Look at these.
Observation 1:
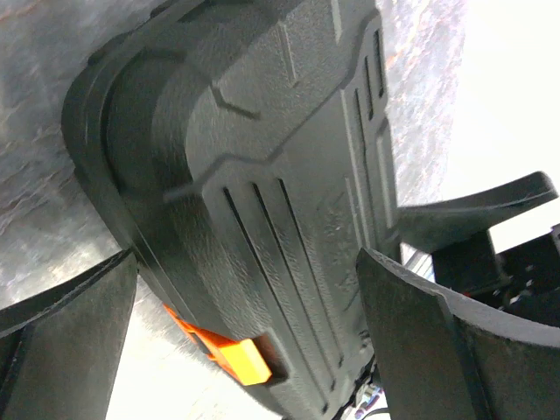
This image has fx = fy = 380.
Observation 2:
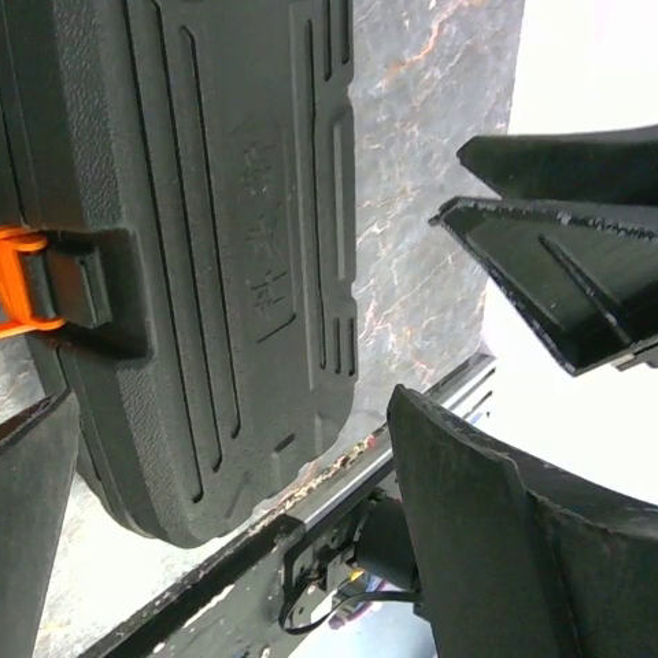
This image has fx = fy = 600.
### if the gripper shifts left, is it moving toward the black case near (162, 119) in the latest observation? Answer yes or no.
Yes

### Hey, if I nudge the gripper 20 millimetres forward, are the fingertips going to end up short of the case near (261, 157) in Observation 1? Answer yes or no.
No

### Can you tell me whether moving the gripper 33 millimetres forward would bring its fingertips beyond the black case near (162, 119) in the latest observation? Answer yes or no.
No

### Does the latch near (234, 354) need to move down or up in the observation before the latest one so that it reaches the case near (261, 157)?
Up

